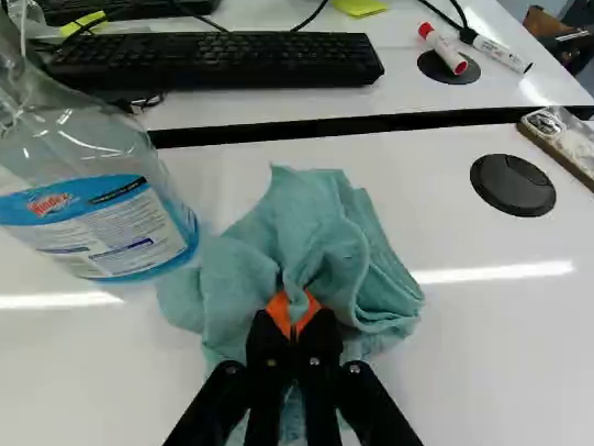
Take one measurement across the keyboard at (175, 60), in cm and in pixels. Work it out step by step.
Real size ≈ 43.6 cm
Edges: (46, 64), (376, 56)
Size in the image = √((376 - 46)² + (64 - 56)²) = 330 px
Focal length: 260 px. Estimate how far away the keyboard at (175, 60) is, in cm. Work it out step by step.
Distance = focal length · real size / size in the image = 260 · 43.6 / 330 = 34.4 cm
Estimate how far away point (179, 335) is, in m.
0.215
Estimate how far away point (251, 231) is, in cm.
16.2
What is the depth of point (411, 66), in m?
0.380
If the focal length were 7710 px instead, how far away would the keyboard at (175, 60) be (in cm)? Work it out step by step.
Distance = focal length · real size / size in the image = 7710 · 43.6 / 330 = 1018.7 cm
